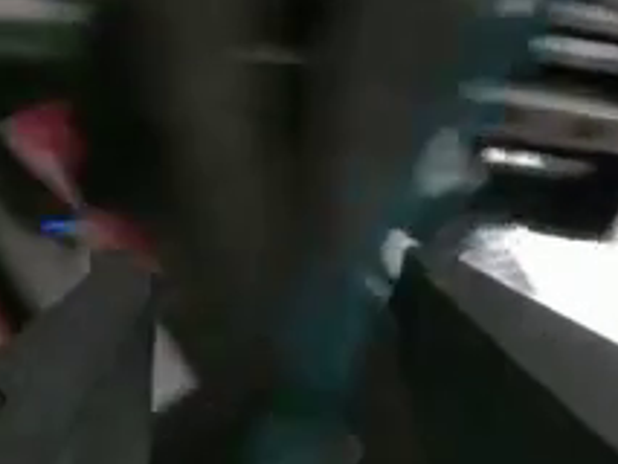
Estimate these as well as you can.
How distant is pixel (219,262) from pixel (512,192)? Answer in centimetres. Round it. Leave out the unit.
10
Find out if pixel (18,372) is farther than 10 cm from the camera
no
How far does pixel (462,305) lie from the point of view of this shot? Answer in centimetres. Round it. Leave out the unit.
9
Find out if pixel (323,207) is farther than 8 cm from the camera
yes
